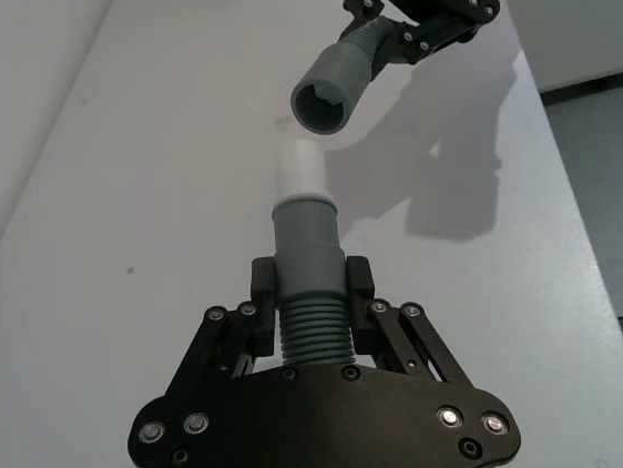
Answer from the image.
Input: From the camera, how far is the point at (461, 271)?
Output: Roughly 26.8cm from the viewpoint.
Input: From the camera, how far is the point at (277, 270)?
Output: Roughly 16.2cm from the viewpoint.
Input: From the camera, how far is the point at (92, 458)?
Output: Roughly 26.7cm from the viewpoint.
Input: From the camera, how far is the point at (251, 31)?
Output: Roughly 49.2cm from the viewpoint.
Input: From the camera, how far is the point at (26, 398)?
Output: Roughly 29.9cm from the viewpoint.
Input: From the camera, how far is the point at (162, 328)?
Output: Roughly 31.5cm from the viewpoint.
